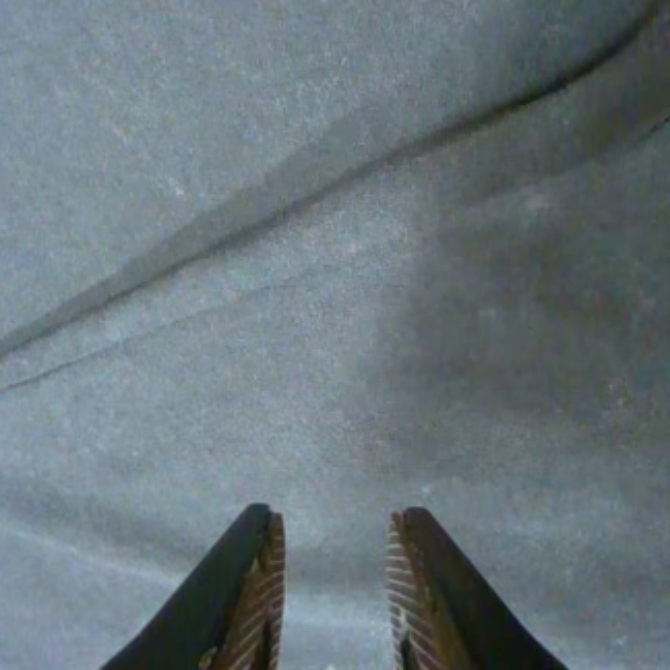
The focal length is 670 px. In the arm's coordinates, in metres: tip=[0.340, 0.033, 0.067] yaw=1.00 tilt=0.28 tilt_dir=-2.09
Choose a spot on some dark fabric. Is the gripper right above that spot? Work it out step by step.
Dark fabric: pixel (542, 317)
Going straight down, the gripper lands at: (422, 313)
Gap right in the image ≈ 0.028 m
Gap up in the image ≈ 0.003 m
Image right, in the arm's axes = (cos(yaw), sin(yaw)) = (cos(1.00), sin(1.00)) = (0.540, 0.841)
Image up, in the arm's axes = (-sin(yaw), cos(yaw)) = (-0.841, 0.540)
Move = gap right × image right + gap up × image up = 0.028 × (0.540, 0.841) + 0.003 × (-0.841, 0.540) = (0.013, 0.025) m
New position = tip + move = (0.340, 0.033) + (0.013, 0.025) = (0.353, 0.058) m
Distance to move = √(0.013² + 0.025²) = 0.028 m
Lined up (within 0.02 m)? 0.028 ≥ 0.02, so no
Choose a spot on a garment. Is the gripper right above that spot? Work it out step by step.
Garment: pixel (350, 224)
Going straight down, the gripper lands at: (422, 313)
Gap right in the image ≈ -0.018 m
Gap up in the image ≈ 0.021 m
Image right, in the arm's axes = (cos(yaw), sin(yaw)) = (cos(1.00), sin(1.00)) = (0.540, 0.841)
Image up, in the arm's axes = (-sin(yaw), cos(yaw)) = (-0.841, 0.540)
Move = gap right × image right + gap up × image up = -0.018 × (0.540, 0.841) + 0.021 × (-0.841, 0.540) = (-0.027, -0.004) m
New position = tip + move = (0.340, 0.033) + (-0.027, -0.004) = (0.313, 0.029) m
Distance to move = √((-0.027)² + (-0.004)²) = 0.027 m
Lined up (within 0.02 m)? 0.027 ≥ 0.02, so no
